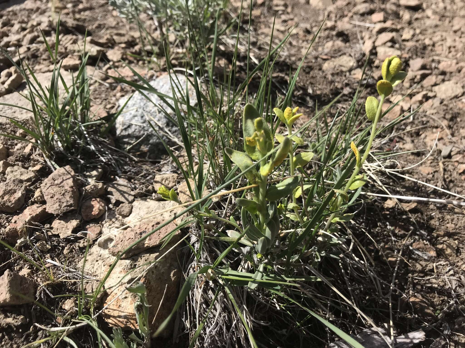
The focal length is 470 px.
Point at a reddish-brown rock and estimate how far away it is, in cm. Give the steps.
Location: (137, 235)
Edges: (109, 250), (175, 223)
Apparent size = sqrt((175 - 109)^2 + (250 - 223)^2) = 71 px
True size ≈ 7.9 cm
Depth = focal length * true size / apparent size = 470 * 7.9 / 71 = 52.3 cm
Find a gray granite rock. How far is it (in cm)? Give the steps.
Location: (154, 111)
Edges: (125, 149), (182, 74)
Apparent size = sqrt((182 - 125)^2 + (149 - 74)^2) = 94 px
True size ≈ 13.7 cm
Depth = focal length * true size / apparent size = 470 * 13.7 / 94 = 68.5 cm
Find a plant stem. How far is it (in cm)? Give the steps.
Location: (362, 161)
Edges: (326, 230), (384, 96)
Apparent size = sqrt((384 - 326)^2 + (230 - 96)^2) = 146 px
True size ≈ 12.5 cm
Depth = focal length * true size / apparent size = 470 * 12.5 / 146 = 40.2 cm
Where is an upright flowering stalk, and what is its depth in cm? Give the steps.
Location: (372, 115)
Edges: (326, 229), (396, 57)
Apparent size = sqrt((396 - 326)^2 + (229 - 57)^2) = 186 px
True size ≈ 15.7 cm
Depth = focal length * true size / apparent size = 470 * 15.7 / 186 = 39.7 cm
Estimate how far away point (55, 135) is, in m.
0.620
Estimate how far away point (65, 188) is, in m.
0.567
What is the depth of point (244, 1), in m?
0.959
